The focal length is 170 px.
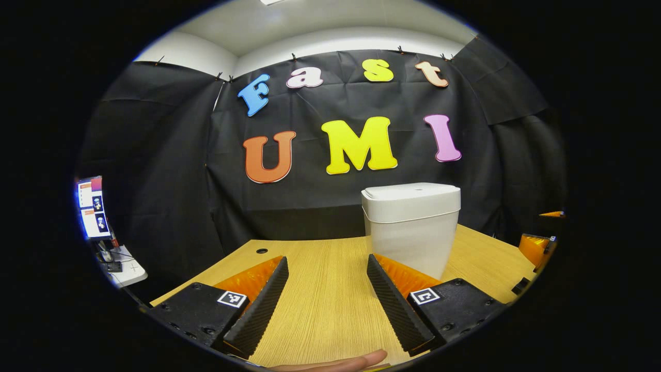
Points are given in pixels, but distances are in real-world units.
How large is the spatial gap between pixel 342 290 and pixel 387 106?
89.4 centimetres

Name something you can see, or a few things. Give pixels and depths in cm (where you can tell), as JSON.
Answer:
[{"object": "wooden table", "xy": [320, 268], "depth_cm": 46.0}, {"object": "monitor", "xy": [93, 206]}, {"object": "white desktop bin", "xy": [410, 230], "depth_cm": 24.4}]

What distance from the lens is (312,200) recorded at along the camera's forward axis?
2.426 ft

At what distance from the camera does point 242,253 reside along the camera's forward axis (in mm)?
568

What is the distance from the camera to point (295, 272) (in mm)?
443

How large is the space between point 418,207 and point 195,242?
34.46 inches

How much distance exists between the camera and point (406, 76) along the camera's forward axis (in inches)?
26.87

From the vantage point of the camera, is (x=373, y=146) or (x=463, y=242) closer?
(x=463, y=242)

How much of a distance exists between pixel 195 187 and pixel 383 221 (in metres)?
0.822

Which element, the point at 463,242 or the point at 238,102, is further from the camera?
the point at 238,102

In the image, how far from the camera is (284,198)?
0.743 meters

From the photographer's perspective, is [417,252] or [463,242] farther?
[463,242]

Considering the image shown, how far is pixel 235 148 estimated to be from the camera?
73.4 cm

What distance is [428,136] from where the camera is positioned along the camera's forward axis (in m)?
0.664

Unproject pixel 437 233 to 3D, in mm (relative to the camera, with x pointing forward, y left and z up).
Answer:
(244, -197, -89)

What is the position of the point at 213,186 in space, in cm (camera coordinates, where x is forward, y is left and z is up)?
(70.4, 59.6, 1.8)

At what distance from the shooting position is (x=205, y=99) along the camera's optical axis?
24.14 inches

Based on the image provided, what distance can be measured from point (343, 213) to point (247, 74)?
1148mm
